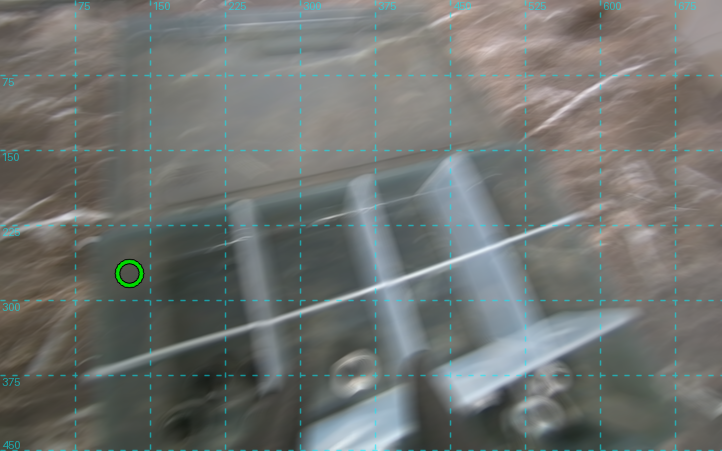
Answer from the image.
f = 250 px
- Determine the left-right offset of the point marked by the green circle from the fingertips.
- 134 millimetres left, roughly.
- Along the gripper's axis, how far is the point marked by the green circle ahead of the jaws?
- 61 millimetres in the pointing direction.
